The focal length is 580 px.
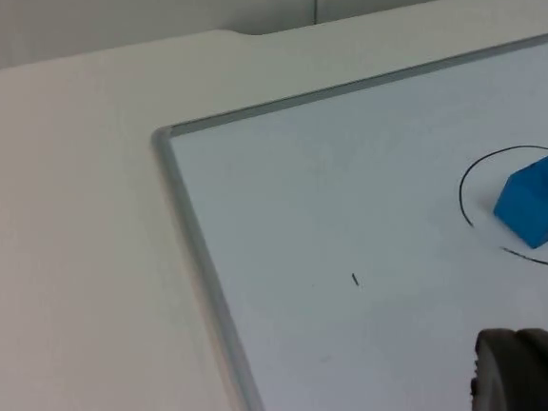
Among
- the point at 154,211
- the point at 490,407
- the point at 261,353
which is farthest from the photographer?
the point at 154,211

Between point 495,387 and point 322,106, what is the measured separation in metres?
0.534

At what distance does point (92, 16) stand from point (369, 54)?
1.054 feet

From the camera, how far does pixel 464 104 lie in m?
0.619

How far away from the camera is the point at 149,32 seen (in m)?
0.714

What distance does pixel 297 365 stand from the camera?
1.391 feet

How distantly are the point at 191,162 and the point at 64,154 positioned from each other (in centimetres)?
12.6

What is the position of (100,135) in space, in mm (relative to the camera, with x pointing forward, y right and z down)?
(595, -175, -70)

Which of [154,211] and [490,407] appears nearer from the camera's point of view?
[490,407]

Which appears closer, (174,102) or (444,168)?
(444,168)

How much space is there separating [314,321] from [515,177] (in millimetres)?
201

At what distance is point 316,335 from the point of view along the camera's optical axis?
44.0 cm

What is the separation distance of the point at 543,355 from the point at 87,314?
409mm

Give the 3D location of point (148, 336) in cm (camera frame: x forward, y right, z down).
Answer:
(44.5, -9.5, 9.9)

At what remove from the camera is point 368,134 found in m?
0.587

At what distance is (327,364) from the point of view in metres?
0.424

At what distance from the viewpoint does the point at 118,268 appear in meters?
0.486

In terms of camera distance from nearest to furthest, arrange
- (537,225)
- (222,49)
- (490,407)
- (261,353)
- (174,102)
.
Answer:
(490,407), (261,353), (537,225), (174,102), (222,49)

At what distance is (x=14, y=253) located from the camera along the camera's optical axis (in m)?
0.498

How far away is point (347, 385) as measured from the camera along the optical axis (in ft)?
1.355

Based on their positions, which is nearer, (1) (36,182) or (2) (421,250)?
(2) (421,250)

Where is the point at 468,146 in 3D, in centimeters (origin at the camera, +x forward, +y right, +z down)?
(57.5, 19.2, -5.9)

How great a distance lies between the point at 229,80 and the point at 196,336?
1.047 feet
